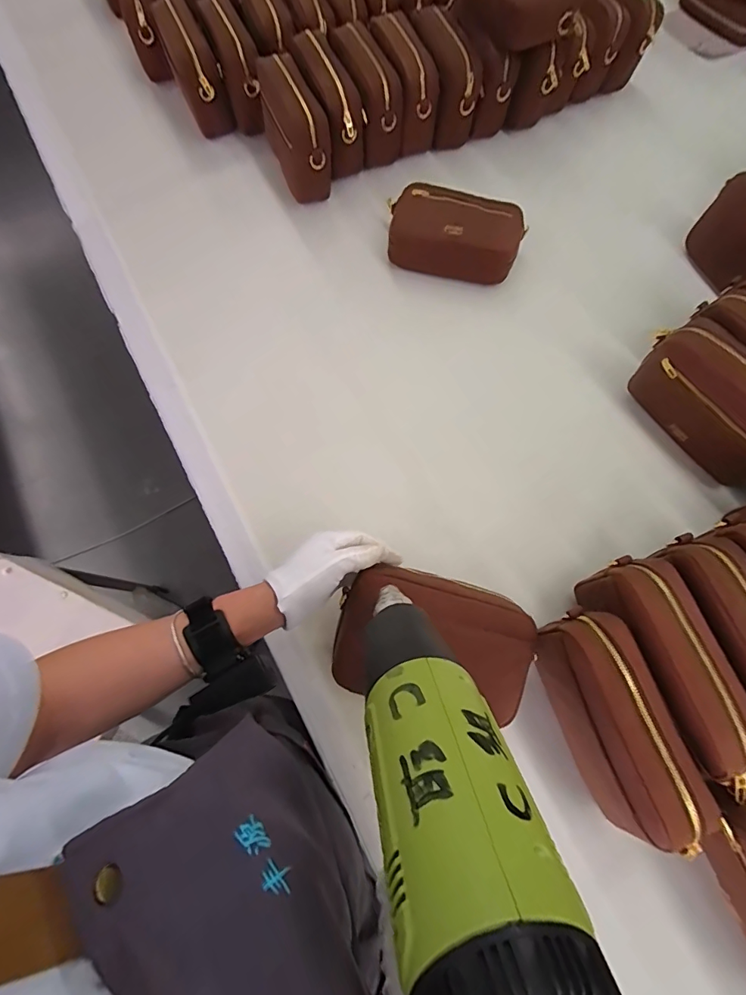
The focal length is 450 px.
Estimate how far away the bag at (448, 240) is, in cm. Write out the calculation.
Edges: (390, 220), (518, 251)
Physical size ≈ 20.3 cm
Apparent size = sqrt((518 - 390)^2 + (251 - 220)^2) = 132 px
Distance = focal length * physical size / apparent size = 450 * 20.3 / 132 = 69.2 cm
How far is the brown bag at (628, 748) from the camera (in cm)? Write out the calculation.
Edges: (568, 614), (689, 856)
Physical size ≈ 25.0 cm
Apparent size = sqrt((689 - 568)^2 + (856 - 614)^2) = 271 px
Distance = focal length * physical size / apparent size = 450 * 25.0 / 271 = 41.5 cm
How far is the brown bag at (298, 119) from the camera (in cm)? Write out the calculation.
Edges: (277, 54), (316, 202)
Physical size ≈ 24.1 cm
Apparent size = sqrt((316 - 277)^2 + (202 - 54)^2) = 153 px
Distance = focal length * physical size / apparent size = 450 * 24.1 / 153 = 70.9 cm
